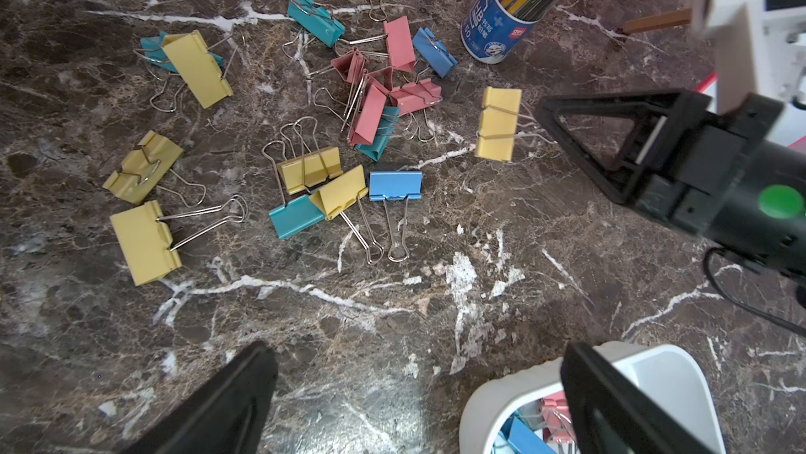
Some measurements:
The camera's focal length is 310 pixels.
In a sideways sweep starting at the far right edge of the camera view, does the gripper line up with the blue binder clip at column 371, row 150 after or before its current spot? Format: JSON
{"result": "after"}
After mirroring the image left-to-right, would the yellow clip at column 186, row 49 sit to the left or right of the blue binder clip at column 371, row 150? Format: JSON
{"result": "right"}
From which side of the photo should a sideways-moving cover start so that the pink clip at column 399, row 41 stays visible longer than the yellow clip at column 186, row 49, right or left? Format: JSON
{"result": "left"}
If objects in the photo were listed from top to bottom, which of the pink clip at column 399, row 41 or the blue binder clip at column 371, row 150 would come later? Format: JSON
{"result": "the blue binder clip"}
If this image were a map with north pointing up, which of the yellow clip at column 186, row 49 or the blue binder clip at column 371, row 150 would lie further north? Format: JSON
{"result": "the yellow clip"}
